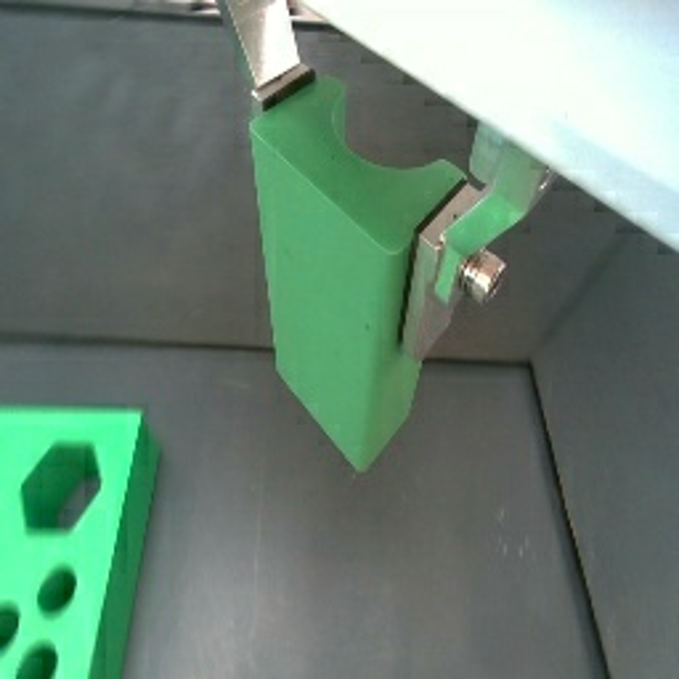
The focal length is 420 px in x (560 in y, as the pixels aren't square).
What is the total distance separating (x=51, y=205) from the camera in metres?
0.36

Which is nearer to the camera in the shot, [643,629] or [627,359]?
[643,629]

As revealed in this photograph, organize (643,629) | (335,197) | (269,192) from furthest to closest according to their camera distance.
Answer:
(643,629) → (269,192) → (335,197)

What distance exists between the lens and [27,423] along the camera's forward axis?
29.6cm

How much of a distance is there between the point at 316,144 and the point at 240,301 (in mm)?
268

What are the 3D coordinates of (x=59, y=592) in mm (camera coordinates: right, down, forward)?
(-176, 123, 266)

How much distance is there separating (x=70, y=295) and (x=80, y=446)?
0.429ft

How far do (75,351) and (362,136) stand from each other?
0.985ft

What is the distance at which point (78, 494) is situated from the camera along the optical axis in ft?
1.06

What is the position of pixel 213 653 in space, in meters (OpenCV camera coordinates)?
(-0.082, 0.163, 0.283)

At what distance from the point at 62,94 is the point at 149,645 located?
334 mm

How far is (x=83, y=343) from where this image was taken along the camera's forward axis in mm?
386

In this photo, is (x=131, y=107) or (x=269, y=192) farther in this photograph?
(x=131, y=107)

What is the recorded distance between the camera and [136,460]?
296 millimetres

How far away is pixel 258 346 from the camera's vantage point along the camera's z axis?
1.267ft

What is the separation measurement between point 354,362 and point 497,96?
0.284ft

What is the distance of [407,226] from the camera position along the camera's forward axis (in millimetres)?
110

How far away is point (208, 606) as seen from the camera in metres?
0.30

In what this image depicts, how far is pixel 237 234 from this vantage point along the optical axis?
0.37 meters

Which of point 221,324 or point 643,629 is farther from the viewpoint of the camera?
point 221,324

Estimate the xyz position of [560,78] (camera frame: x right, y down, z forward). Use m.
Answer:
(0.034, -0.029, 0.061)

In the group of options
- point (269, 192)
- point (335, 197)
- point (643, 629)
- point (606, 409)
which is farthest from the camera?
point (606, 409)

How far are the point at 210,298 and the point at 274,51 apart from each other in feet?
0.88
